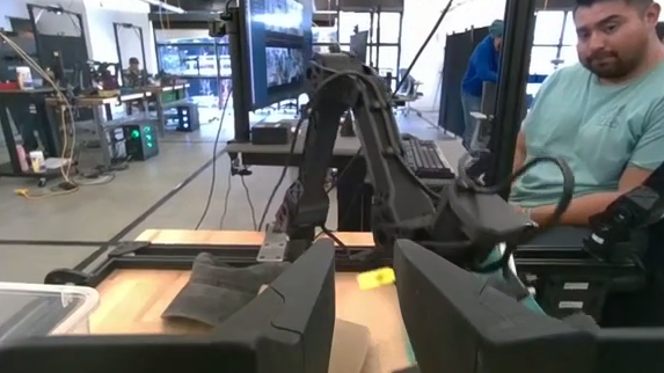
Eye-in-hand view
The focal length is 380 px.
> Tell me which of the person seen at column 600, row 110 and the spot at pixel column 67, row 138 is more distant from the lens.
It's the spot at pixel column 67, row 138.
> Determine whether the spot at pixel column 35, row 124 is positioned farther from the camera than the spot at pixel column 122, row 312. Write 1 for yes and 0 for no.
1
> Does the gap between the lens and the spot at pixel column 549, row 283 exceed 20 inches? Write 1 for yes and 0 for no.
1
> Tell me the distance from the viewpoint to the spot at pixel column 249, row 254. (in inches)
It's 30.4 inches away.
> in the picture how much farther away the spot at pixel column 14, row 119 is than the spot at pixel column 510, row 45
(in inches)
Looks like 122.6 inches.
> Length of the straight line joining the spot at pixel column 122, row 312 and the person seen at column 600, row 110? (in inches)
Best guess: 44.9 inches.
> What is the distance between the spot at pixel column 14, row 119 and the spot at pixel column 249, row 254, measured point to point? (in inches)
Roughly 170.1 inches in a straight line.
